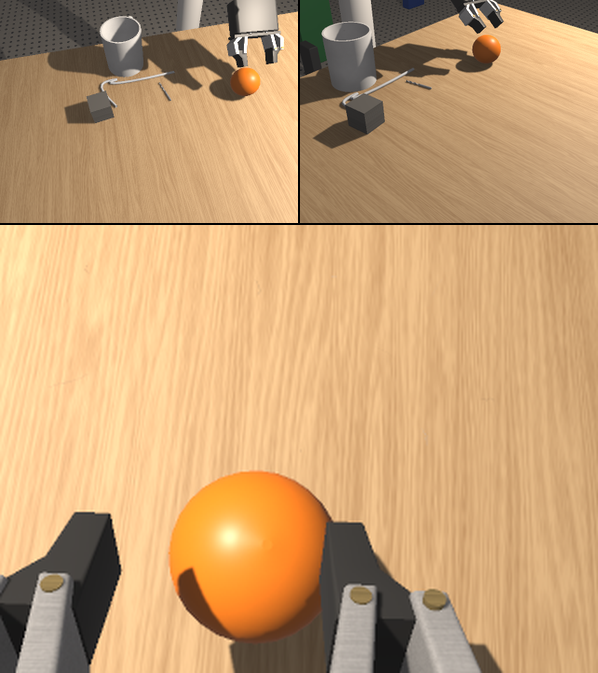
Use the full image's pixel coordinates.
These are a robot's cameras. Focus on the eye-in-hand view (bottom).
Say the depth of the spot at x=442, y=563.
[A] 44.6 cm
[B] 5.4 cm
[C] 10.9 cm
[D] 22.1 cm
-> [D]
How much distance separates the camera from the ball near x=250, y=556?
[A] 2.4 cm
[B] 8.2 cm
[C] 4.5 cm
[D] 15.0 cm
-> [D]
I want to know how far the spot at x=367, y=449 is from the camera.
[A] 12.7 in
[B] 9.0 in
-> [B]
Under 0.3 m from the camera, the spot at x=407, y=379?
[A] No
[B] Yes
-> [B]
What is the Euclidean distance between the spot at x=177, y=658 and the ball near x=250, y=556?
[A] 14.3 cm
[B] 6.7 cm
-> [B]
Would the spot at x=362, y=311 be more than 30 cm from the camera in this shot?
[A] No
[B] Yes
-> [A]
